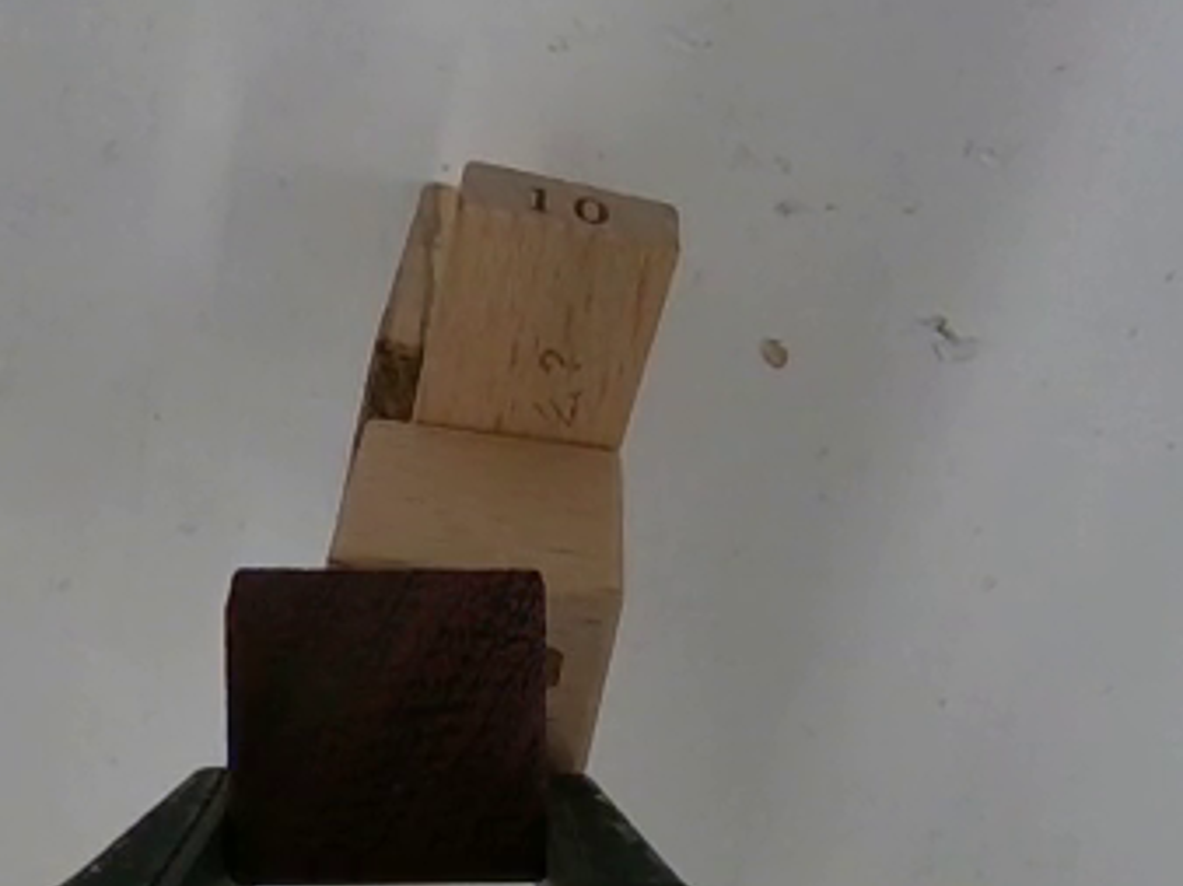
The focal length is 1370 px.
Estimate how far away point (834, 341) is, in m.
0.223
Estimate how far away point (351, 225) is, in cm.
21.9
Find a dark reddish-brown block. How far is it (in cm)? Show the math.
Location: (390, 723)
Opposite edges: (229, 726), (544, 726)
Span in pixels = 544 - 229 = 315 px
Real span ≈ 2.9 cm
Depth = focal length * real span / span in pixels = 1370 * 2.9 / 315 = 12.6 cm
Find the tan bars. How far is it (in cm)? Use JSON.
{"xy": [505, 404], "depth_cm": 15.5}
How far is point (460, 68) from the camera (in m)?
0.202
